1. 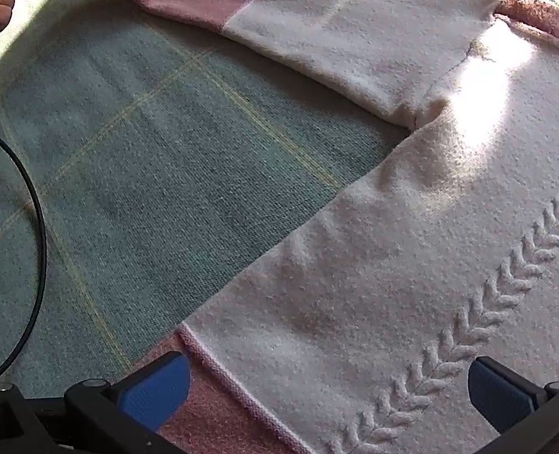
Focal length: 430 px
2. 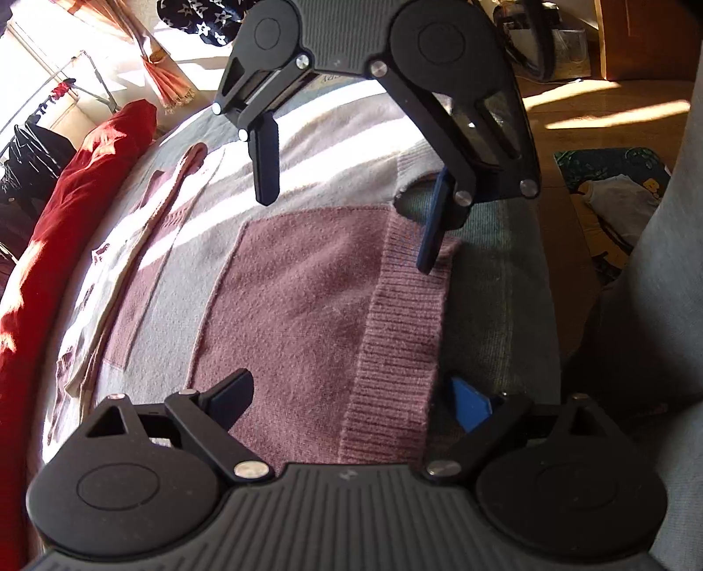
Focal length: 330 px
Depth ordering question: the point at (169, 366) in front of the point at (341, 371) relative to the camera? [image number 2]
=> no
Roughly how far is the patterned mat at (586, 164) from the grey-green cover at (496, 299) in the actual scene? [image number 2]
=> 92.1 cm
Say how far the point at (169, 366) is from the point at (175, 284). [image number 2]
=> 7.9 cm
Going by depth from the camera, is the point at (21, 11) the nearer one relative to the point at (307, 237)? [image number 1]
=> no
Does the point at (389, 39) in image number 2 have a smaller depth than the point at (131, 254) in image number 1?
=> yes
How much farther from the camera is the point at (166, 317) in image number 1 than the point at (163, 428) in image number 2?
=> 14.0 cm
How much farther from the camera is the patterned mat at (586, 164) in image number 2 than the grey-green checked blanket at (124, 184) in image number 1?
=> 44.6 cm
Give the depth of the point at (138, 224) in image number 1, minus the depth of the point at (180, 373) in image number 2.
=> 4.2 cm
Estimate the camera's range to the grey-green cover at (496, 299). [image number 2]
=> 15.4 cm
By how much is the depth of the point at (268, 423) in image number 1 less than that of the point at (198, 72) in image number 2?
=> 122.7 cm
